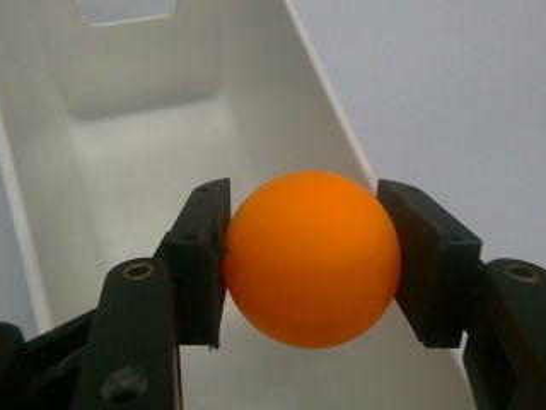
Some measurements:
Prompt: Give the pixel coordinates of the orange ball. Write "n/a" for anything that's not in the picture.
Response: <313, 258>

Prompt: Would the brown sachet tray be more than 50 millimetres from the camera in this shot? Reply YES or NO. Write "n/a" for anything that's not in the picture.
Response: n/a

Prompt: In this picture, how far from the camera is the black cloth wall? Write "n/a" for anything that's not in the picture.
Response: n/a

